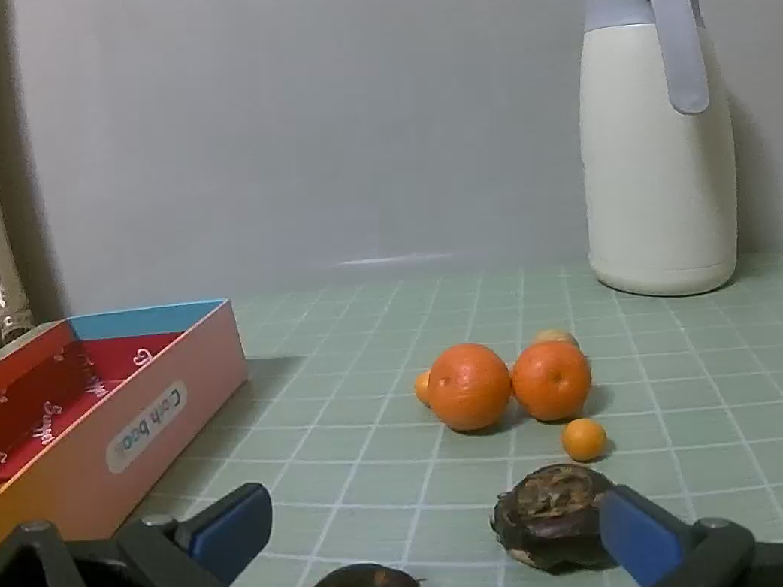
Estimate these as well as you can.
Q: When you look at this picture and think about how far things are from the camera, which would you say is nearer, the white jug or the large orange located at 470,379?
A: The large orange
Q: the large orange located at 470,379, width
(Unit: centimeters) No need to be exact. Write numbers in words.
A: Four centimetres
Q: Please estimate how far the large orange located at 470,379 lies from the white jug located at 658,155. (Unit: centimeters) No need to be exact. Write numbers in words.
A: Twenty-four centimetres
